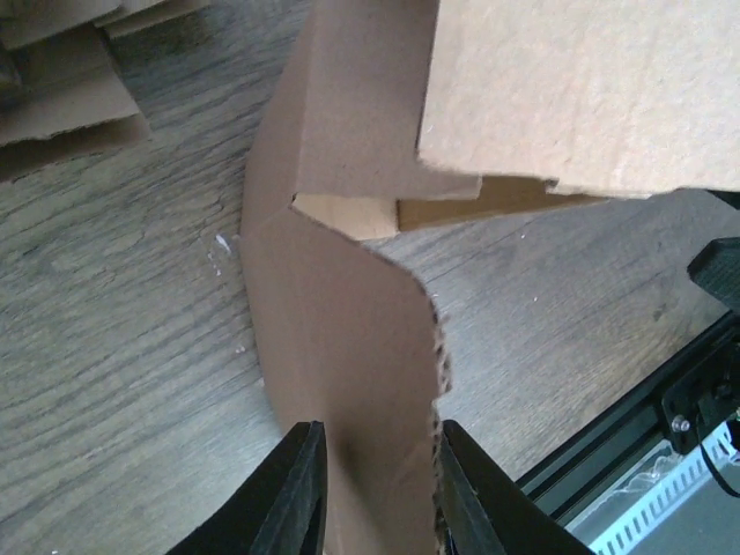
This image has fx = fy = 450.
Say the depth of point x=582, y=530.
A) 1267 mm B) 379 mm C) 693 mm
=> B
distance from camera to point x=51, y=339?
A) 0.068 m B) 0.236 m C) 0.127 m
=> B
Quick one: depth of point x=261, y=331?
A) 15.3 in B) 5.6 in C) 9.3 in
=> C
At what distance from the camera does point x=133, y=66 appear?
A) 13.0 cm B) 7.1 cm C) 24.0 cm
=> C
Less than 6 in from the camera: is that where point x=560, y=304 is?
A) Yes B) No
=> B
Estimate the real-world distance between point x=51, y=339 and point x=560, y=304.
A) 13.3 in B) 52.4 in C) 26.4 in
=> A
